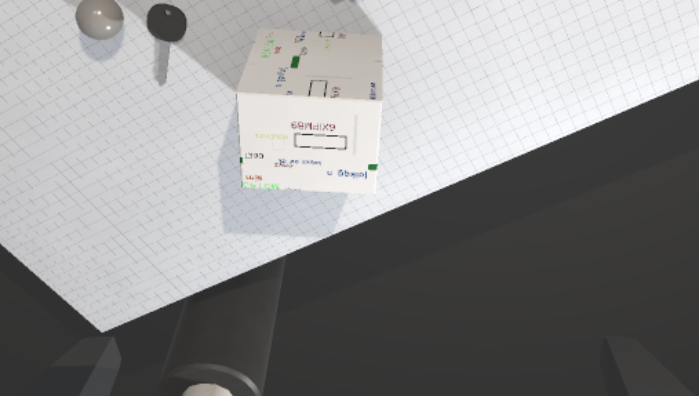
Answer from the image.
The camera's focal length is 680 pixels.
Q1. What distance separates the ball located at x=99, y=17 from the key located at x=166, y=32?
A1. approximately 4.0 cm

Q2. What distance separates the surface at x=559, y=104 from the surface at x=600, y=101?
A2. approximately 2.7 cm

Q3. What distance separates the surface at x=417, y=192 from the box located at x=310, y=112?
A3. approximately 15.5 cm

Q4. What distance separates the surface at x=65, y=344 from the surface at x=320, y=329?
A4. approximately 70.0 cm

